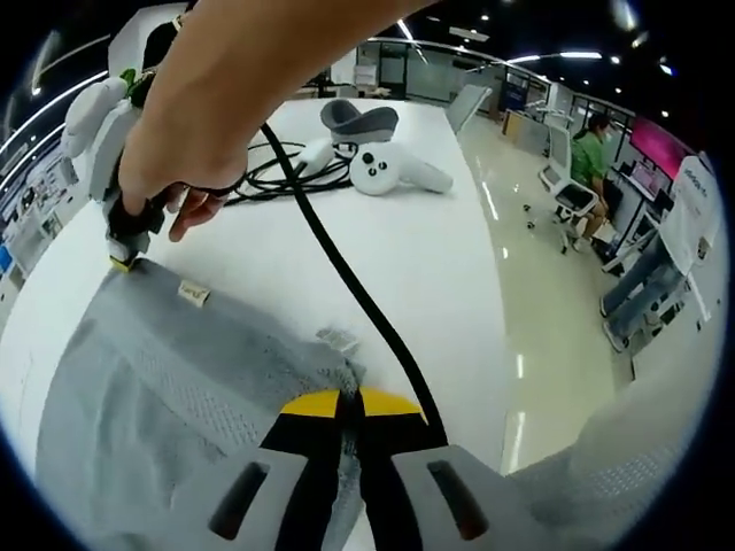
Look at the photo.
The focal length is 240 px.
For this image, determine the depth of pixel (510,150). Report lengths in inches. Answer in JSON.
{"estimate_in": 136.6}
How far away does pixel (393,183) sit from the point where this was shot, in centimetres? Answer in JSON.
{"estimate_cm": 28.0}
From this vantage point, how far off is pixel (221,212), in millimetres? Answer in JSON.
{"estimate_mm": 273}
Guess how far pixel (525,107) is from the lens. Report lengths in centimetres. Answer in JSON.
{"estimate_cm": 381.5}
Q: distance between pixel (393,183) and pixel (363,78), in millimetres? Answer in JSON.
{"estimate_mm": 6715}
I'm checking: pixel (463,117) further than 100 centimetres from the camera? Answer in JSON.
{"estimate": false}
